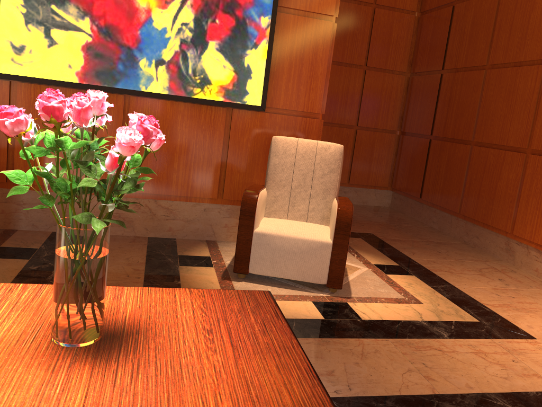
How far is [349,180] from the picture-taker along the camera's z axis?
6558mm

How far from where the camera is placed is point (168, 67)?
3.58 m

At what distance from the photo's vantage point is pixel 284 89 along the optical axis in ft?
12.7

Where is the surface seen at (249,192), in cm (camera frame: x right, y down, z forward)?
(-14, 5, 314)

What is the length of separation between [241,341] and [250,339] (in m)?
0.03

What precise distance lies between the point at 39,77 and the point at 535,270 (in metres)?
4.35

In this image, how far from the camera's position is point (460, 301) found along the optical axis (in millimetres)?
3259

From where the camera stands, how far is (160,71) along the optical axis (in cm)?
357

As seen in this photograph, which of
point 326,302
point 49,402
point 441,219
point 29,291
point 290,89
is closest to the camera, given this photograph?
point 49,402

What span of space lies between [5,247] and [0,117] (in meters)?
2.68

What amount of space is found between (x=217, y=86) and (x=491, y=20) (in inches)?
123

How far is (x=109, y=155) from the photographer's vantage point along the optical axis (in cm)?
98

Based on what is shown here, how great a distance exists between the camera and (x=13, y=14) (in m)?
3.28

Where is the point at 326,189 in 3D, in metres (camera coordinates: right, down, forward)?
(0.41, 0.04, 3.44)

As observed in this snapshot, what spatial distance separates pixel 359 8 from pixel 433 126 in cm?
182

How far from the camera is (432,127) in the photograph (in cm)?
586

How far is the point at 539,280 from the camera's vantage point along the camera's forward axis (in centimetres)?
401

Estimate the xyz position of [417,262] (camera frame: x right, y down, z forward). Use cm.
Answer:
(128, 68, 410)

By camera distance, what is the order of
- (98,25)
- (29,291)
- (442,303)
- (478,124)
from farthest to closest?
(478,124)
(98,25)
(442,303)
(29,291)

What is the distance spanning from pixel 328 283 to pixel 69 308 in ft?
7.28

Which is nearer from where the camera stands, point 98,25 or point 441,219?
point 98,25

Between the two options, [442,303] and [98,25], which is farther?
[98,25]
